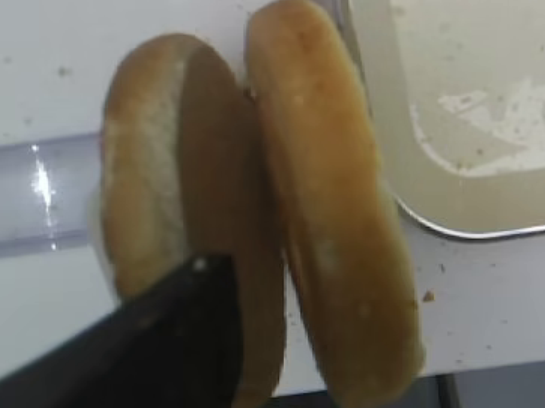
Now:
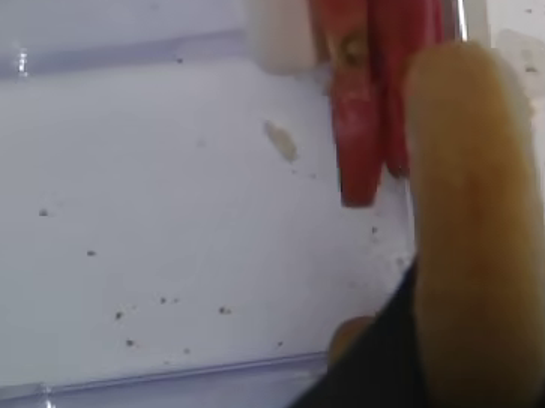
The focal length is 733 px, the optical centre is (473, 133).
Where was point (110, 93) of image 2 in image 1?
out of view
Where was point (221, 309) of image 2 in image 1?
[62, 71]
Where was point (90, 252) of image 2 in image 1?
out of view
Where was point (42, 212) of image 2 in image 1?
out of view
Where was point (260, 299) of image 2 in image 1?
[105, 58]
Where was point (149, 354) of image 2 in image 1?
out of view
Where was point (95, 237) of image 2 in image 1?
out of view
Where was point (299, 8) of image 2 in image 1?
out of view
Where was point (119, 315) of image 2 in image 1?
out of view
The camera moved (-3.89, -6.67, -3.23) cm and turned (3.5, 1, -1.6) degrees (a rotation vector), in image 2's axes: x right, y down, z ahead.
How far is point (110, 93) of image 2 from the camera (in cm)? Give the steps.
In image 1: out of view, so can't triangulate
Depth ≈ 22.7 cm
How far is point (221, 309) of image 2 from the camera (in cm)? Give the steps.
In image 1: (62, 71)
Lens distortion: small
Without the rotation = (62, 71) rotated by (-3.5, -1, 1.6) degrees = (48, 104)
Disparity in y = 104 − 309 = -205 px
Pixels from centre = 104 − 133 = -29 px
Depth = (focal length × move down − pixels from centre × move ahead) ÷ disparity = (733 × (-6.67) − (-29) × (-3.23)) ÷ (-205) = (-4889.11 − 93.67) ÷ (-205) = -4982.78 ÷ (-205) = 24.3 cm
